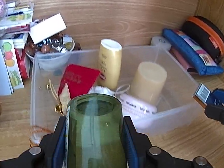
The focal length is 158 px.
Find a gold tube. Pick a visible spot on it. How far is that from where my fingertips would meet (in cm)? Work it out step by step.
Where the fingertips would meet: at (95, 122), depth ≈ 13.1 cm
Gold tube: at (110, 62), depth ≈ 24.3 cm
Ahead = object depth − fingertip depth = 24.3 − 13.1 = 11.2 cm
Right of the fingertips ≈ 2.3 cm
Down from the fingertips ≈ -6.3 cm
Straight-line distance = √(ahead² + right² + down²) = √(11.2² + 2.3² + (-6.3)²) = 13.1 cm
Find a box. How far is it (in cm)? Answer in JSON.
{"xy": [202, 92], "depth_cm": 15.6}
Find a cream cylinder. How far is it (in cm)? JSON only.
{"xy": [148, 80], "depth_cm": 24.1}
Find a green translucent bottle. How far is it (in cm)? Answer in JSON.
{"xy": [96, 141], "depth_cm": 8.4}
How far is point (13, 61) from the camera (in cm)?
25.7
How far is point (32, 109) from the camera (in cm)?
17.7
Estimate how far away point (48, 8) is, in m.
0.325
